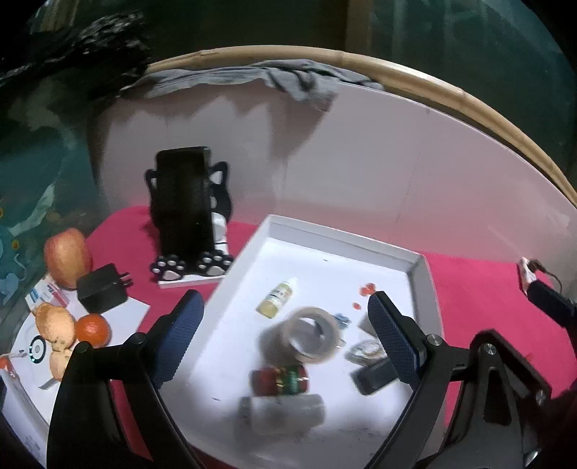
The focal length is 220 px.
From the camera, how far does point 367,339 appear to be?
0.23m

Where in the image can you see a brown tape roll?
(310, 339)

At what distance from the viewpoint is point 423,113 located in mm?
236

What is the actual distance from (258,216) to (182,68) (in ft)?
0.93

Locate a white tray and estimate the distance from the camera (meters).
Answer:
(415, 267), 0.306 meters

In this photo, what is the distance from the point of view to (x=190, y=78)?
9.39 inches

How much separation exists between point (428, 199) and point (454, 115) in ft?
0.54

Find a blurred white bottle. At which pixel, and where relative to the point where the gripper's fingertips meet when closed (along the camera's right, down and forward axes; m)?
[281,411], offset (-0.003, 0.102, 0.003)

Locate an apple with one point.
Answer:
(67,258)

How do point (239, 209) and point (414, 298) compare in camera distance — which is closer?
point (414, 298)

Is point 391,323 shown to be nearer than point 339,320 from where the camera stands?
Yes

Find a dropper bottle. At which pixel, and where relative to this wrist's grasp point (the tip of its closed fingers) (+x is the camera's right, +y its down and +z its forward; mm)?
[276, 299], offset (-10, 38, 118)

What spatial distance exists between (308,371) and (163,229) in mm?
236

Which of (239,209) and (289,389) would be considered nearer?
(289,389)

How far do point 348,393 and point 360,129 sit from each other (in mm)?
320

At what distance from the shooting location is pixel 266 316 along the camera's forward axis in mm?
241

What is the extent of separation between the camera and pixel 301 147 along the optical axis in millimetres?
295

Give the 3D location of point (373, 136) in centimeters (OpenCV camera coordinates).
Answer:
(12.3, -14.0, 27.1)

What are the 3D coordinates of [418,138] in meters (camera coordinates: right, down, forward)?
(0.194, -0.144, 0.259)

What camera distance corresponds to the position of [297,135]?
0.937 ft

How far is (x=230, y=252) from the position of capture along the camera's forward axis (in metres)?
0.32

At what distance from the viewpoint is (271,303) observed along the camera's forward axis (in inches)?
9.56

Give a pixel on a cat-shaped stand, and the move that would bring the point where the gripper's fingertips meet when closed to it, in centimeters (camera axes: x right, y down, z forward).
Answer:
(184, 202), offset (-12.6, -7.7, 12.5)
